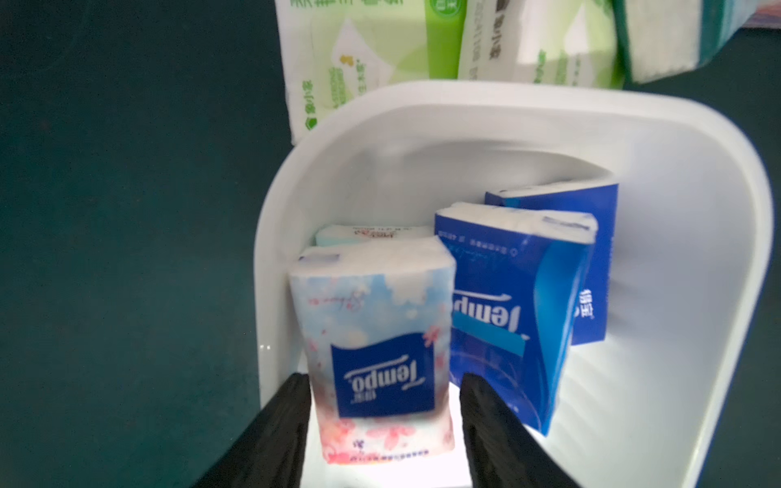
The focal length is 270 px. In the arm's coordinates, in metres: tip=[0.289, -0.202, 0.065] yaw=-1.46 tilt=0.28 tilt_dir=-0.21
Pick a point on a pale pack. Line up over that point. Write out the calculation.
Pale pack: at (371, 232)
Where the gripper would land: (387, 392)
Gap right in the picture ≈ -0.005 m
Gap up in the picture ≈ 0.049 m
Picture right, in the arm's axes = (cos(yaw), sin(yaw)) = (cos(-1.46), sin(-1.46)) = (0.111, -0.994)
Picture up, in the arm's axes = (-sin(yaw), cos(yaw)) = (0.994, 0.111)
Move = gap right × picture right + gap up × picture up = -0.005 × (0.111, -0.994) + 0.049 × (0.994, 0.111) = (0.048, 0.010) m
Goal = tip + move = (0.289, -0.202) + (0.048, 0.010) = (0.337, -0.192) m
Length of the move = √(0.048² + 0.010²) = 0.049 m
Lined up to begin with (within 0.02 m)? 0.049 ≥ 0.02, so no
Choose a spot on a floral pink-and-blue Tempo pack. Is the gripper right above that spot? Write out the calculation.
Floral pink-and-blue Tempo pack: at (371, 330)
Where the gripper would land: (387, 392)
Gap right in the picture ≈ -0.005 m
Gap up in the picture ≈ 0.026 m
Picture right, in the arm's axes = (cos(yaw), sin(yaw)) = (cos(-1.46), sin(-1.46)) = (0.111, -0.994)
Picture up, in the arm's axes = (-sin(yaw), cos(yaw)) = (0.994, 0.111)
Move = gap right × picture right + gap up × picture up = -0.005 × (0.111, -0.994) + 0.026 × (0.994, 0.111) = (0.025, 0.008) m
Goal = tip + move = (0.289, -0.202) + (0.025, 0.008) = (0.314, -0.194) m
Length of the move = √(0.025² + 0.008²) = 0.026 m
Lined up (within 0.02 m)? 0.026 ≥ 0.02, so no
